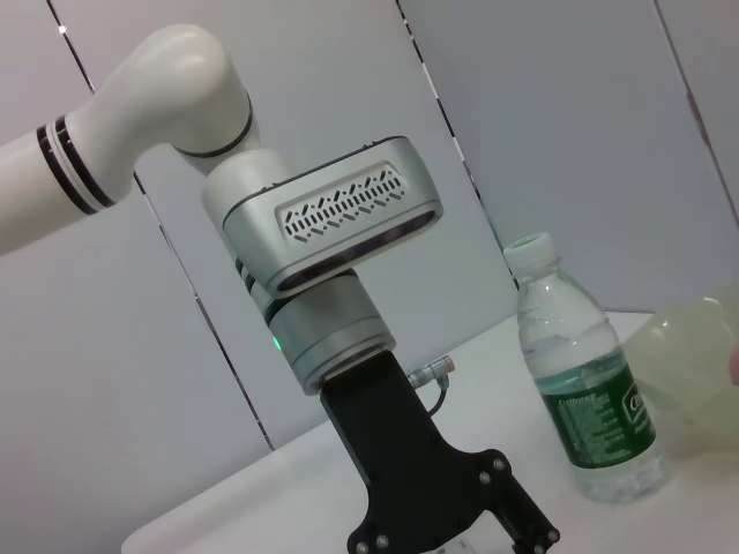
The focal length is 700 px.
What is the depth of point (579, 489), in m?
0.487
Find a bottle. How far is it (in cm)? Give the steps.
Position in the image: (589, 397)
Endpoints: (523, 238), (636, 500)
Apparent size = sqrt((636 - 523)^2 + (500 - 238)^2) = 285 px
Physical size: about 18.1 cm
Distance = focal length * physical size / apparent size = 700 * 18.1 / 285 = 44.5 cm
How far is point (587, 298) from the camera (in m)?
0.445
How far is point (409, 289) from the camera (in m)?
0.942
